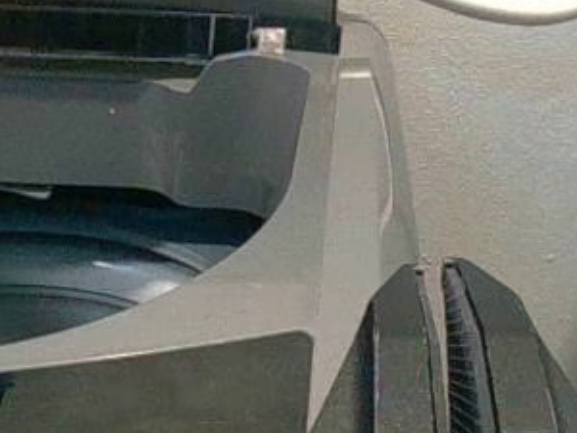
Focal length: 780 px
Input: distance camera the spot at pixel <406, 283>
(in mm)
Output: 104 mm
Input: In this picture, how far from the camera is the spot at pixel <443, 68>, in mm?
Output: 611 mm
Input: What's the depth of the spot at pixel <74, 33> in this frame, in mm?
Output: 445 mm
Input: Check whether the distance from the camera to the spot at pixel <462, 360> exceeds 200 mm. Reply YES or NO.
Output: NO
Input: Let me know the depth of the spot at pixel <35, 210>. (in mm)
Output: 527 mm
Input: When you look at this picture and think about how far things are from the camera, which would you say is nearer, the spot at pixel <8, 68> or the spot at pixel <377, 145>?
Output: the spot at pixel <377, 145>
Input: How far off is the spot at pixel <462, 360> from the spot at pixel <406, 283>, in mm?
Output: 19 mm
